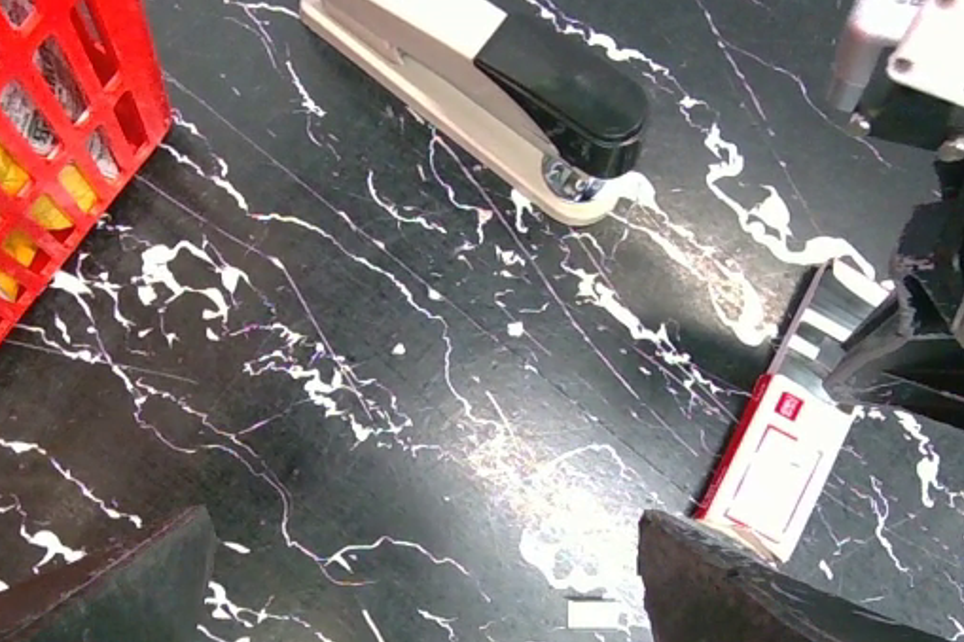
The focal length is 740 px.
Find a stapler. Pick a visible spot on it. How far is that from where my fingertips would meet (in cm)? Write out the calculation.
Where the fingertips would meet: at (419, 527), depth ≈ 14.9 cm
Stapler: at (542, 107), depth ≈ 25.3 cm
Ahead = object depth - fingertip depth = 25.3 - 14.9 = 10.4 cm
Right of the fingertips ≈ 4.1 cm
Down from the fingertips ≈ -13.1 cm
Distance = √(ahead² + right² + down²) = √(10.4² + 4.1² + (-13.1)²) = 17.2 cm
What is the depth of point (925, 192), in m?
0.321
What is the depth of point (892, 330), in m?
0.237
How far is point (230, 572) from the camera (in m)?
0.293
